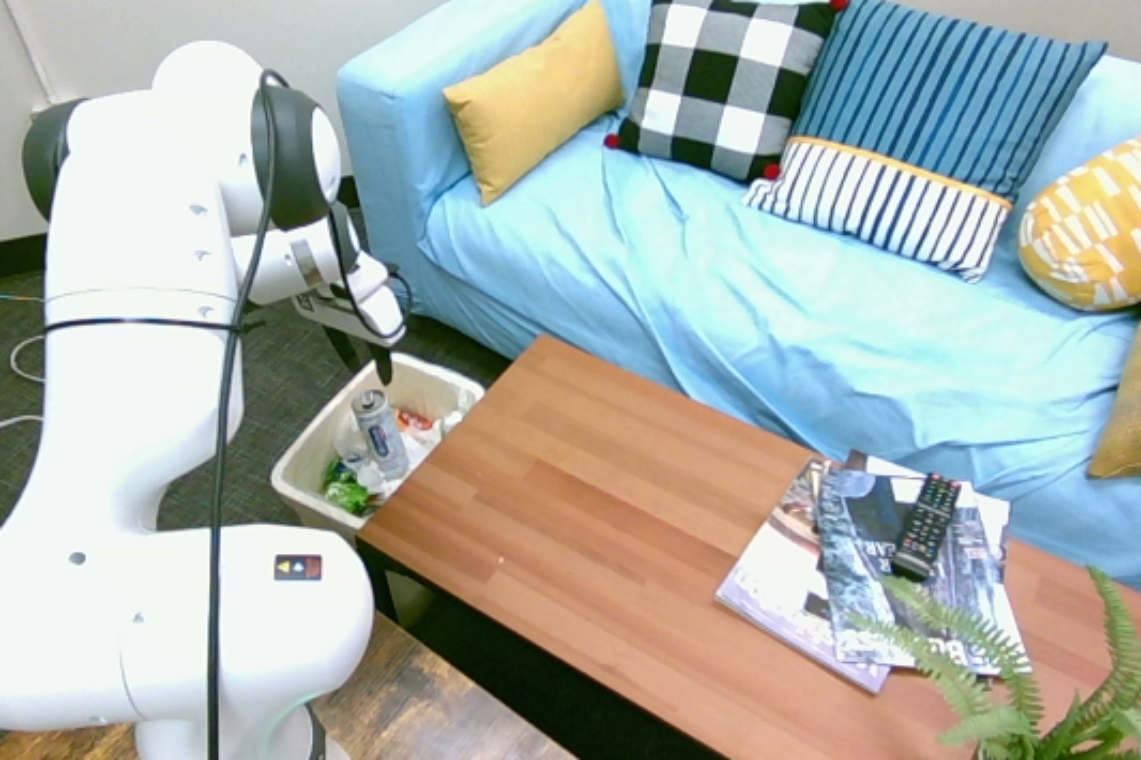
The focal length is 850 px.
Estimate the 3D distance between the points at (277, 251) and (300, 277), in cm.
3.9
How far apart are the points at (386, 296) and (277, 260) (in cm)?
17.8
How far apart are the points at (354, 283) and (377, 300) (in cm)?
3.9
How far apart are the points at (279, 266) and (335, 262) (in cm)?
6.3
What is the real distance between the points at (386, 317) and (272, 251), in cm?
19.3
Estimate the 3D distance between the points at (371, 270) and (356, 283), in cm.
2.9
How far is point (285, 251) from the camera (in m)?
0.973
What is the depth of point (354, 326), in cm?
116.1
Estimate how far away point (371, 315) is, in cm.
110.2
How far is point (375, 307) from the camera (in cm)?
110.5
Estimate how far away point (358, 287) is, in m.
1.085
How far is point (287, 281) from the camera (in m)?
0.986
